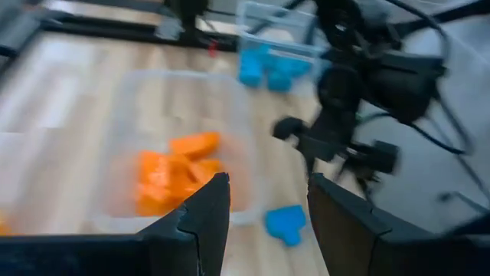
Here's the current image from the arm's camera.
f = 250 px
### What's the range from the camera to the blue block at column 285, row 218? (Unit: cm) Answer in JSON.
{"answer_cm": 41.1}

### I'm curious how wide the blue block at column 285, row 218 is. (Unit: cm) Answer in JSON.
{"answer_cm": 6.4}

